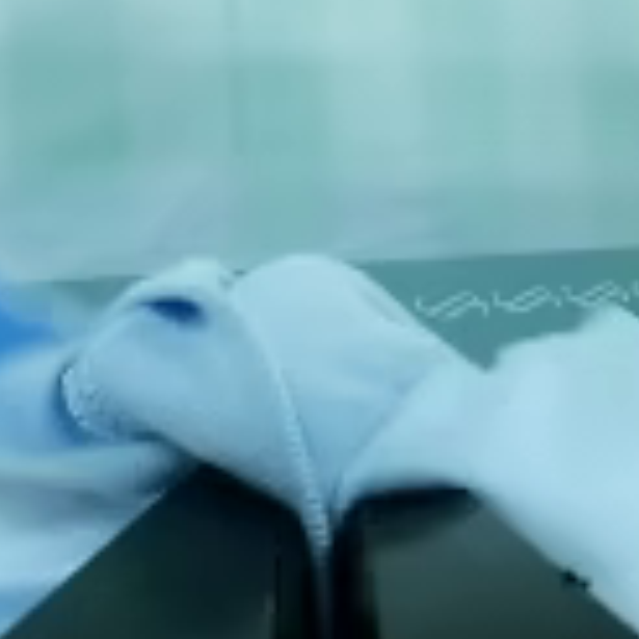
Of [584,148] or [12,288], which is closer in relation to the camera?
[12,288]

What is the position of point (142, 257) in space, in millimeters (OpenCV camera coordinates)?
(-58, -21, 411)

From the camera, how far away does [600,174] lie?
50.1 cm

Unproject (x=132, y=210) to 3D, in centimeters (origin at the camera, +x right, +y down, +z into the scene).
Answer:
(-6.1, -3.6, 41.0)

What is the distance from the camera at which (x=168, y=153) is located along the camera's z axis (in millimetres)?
418

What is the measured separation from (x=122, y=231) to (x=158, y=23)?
7.3 cm

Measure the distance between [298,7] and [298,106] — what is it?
36mm

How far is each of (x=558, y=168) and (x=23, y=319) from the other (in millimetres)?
220

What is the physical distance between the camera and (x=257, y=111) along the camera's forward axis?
1.423ft

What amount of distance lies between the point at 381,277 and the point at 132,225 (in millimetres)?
94

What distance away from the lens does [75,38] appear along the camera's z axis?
1.333ft

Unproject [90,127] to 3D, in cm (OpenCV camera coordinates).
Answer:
(-7.4, -6.3, 40.6)

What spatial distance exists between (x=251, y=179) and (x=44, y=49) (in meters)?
0.08

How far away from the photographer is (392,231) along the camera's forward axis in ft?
1.49

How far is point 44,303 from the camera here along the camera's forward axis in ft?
1.29

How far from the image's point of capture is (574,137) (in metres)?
0.50

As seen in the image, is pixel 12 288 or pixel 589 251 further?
pixel 589 251

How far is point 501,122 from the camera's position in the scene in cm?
48.0

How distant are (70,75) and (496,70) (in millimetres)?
169

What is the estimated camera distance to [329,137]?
44.6cm
